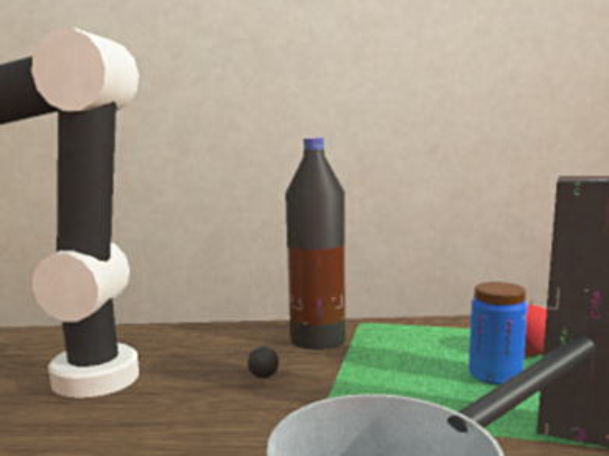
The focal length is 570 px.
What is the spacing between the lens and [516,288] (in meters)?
0.724

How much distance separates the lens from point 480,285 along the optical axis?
74.2 cm

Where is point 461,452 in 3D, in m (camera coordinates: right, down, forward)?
(0.128, 0.183, 0.462)

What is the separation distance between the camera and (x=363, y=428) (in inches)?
19.76

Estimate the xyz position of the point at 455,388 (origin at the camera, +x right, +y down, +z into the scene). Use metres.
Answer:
(0.188, 0.202, 0.718)

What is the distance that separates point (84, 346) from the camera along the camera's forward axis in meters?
0.710

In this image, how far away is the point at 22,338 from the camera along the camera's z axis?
0.924 meters

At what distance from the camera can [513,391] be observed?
48.7cm

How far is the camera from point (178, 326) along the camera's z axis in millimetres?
971

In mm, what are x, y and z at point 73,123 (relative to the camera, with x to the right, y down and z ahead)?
(-270, -121, 660)

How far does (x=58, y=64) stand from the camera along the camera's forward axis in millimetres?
635

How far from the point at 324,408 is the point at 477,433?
0.125 meters

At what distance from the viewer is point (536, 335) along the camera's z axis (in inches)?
30.80
